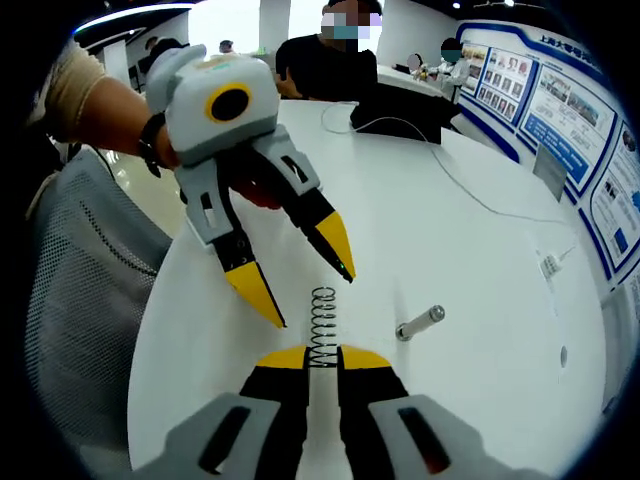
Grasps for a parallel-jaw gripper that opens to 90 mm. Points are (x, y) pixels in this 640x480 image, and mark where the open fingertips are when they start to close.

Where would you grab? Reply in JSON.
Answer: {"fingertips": [[400, 312], [434, 337]]}

